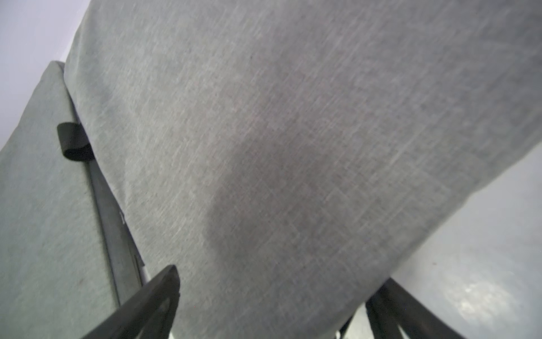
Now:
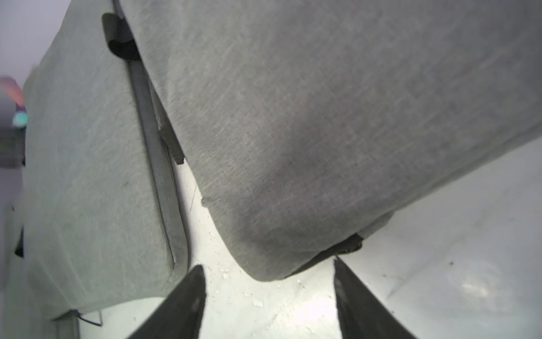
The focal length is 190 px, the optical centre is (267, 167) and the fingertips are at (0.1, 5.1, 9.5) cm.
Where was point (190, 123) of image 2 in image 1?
[147, 226]
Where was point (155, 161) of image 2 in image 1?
[113, 249]
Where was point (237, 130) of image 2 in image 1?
[193, 229]
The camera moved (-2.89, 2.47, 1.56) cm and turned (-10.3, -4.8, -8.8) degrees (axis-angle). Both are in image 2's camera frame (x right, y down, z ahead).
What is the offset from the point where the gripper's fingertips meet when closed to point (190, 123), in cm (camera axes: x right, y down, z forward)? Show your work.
In image 1: (147, 226)
Lens distortion: small, but non-square pixels can throw off triangulation
Estimated depth ≈ 15.2 cm
Right of the camera ≈ -6.2 cm
Down from the camera ≈ -3.3 cm
From the fingertips = (right, down, depth) − fingertips = (-6.2, -3.3, 15.2) − (0.1, 5.1, 9.5) = (-6.3, -8.4, 5.7) cm
Between the fingers? no
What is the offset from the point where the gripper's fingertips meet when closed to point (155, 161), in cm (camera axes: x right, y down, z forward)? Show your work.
In image 1: (113, 249)
Lens distortion: small, but non-square pixels can throw off triangulation
Estimated depth ≈ 20.0 cm
Right of the camera = (x − centre x) × depth ÷ focal length = (155 − 267) × 20.0 ÷ 190 = -11.8 cm
Down from the camera = (y − centre y) × depth ÷ focal length = (161 − 167) × 20.0 ÷ 190 = -0.6 cm
From the fingertips = (right, down, depth) − fingertips = (-11.8, -0.6, 20.0) − (0.1, 5.1, 9.5) = (-11.9, -5.7, 10.5) cm
Between the fingers? no
